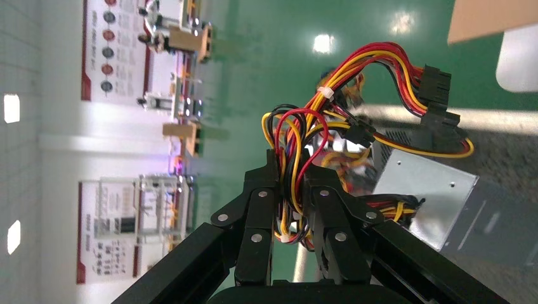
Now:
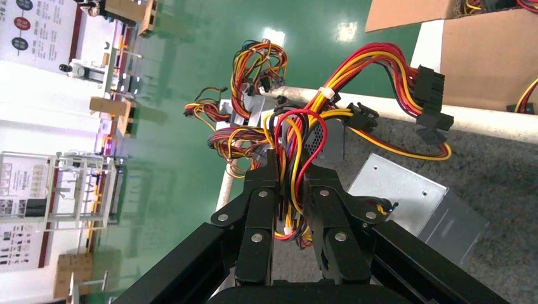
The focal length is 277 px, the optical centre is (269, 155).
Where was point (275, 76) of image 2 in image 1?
[350, 95]
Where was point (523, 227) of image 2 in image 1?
out of view
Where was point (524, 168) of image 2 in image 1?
out of view
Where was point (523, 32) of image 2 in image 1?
out of view
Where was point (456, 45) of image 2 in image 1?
out of view
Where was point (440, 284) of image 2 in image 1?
on the gripper
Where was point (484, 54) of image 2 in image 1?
out of view
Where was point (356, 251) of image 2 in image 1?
on the gripper
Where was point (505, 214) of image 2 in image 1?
out of view
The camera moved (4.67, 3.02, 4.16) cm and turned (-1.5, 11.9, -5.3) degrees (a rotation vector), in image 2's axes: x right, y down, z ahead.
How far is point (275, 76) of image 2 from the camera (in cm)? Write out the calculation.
Same point in image 1: (350, 95)
Lens distortion: small
Corrected for the turn = (350, 95) rotated by (1.5, -11.9, 5.3) degrees = (296, 95)
Shift in x = 296 - 275 = 21 px
Pixels from centre = 296 - 269 = 27 px
Depth = (focal length * move right - pixels from centre * move ahead) / shift = (277 * 4.67 - 27 * 4.16) / 21 = (1293.59 - 112.32) / 21 = 1181.27 / 21 = 56.3 cm
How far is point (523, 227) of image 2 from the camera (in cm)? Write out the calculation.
Same point in image 1: out of view, so can't triangulate
Estimated depth ~ 31.5 cm
